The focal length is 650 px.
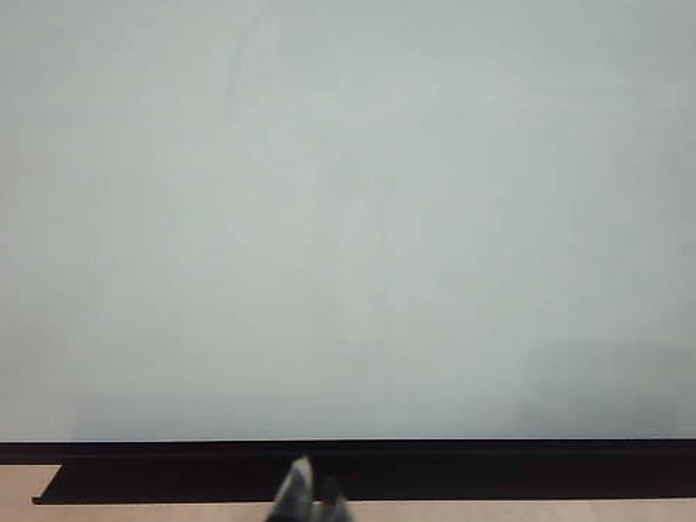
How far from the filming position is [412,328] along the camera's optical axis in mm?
570

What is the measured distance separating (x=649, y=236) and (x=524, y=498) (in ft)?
0.802

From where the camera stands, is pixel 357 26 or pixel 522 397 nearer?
pixel 357 26

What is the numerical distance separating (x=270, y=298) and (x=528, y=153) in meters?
0.245

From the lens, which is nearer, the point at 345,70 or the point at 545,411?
the point at 345,70

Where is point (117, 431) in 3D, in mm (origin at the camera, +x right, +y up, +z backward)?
(-211, -157, -612)

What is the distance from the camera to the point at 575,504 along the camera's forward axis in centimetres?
54.1

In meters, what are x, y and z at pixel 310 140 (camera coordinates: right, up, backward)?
(-0.029, 0.094, -0.502)

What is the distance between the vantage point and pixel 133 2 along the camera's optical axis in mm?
464

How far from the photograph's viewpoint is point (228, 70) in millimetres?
482

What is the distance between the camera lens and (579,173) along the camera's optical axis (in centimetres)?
51.3

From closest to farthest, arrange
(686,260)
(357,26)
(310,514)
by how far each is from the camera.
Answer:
(310,514) → (357,26) → (686,260)

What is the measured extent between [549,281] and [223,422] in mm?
322

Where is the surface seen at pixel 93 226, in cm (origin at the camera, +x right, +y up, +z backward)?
(-20.4, 2.8, -53.0)

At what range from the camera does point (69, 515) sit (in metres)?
0.539

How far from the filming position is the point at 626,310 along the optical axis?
1.845 feet

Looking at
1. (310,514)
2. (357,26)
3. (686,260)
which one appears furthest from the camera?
(686,260)

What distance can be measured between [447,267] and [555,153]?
128mm

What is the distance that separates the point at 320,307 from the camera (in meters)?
0.560

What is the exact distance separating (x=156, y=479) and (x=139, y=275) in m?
0.177

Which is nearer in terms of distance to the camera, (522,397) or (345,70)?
(345,70)

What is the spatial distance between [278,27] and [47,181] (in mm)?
217

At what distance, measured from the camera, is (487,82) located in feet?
1.589
